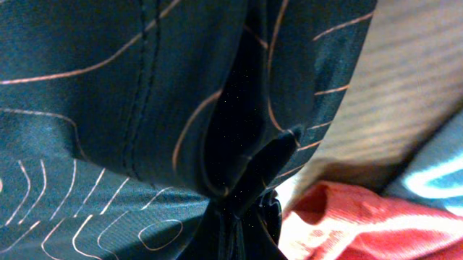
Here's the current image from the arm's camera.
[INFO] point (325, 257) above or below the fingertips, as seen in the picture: below
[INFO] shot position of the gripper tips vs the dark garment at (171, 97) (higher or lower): lower
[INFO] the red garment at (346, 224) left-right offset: right: 4.1 centimetres
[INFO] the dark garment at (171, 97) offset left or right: left: 1.5 centimetres
